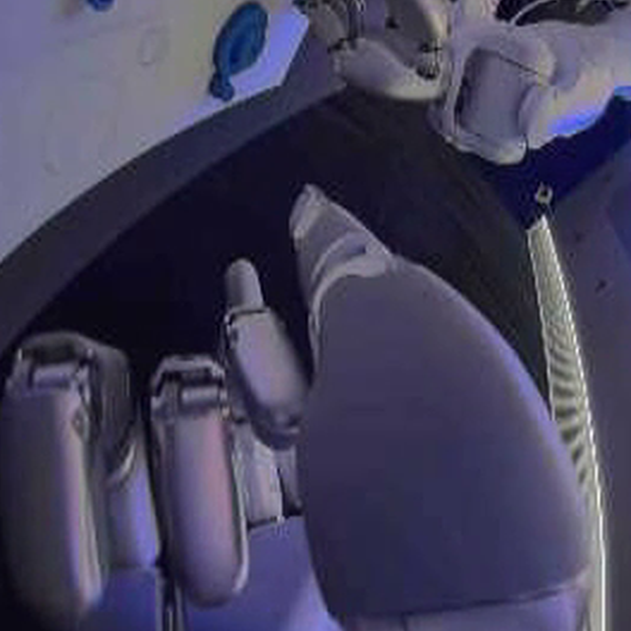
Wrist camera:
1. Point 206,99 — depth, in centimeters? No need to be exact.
Its depth is about 28 centimeters.
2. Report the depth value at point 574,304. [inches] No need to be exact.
Close to 64 inches.
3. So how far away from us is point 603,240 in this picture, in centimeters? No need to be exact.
Its depth is about 163 centimeters.
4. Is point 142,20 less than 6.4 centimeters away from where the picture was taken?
No
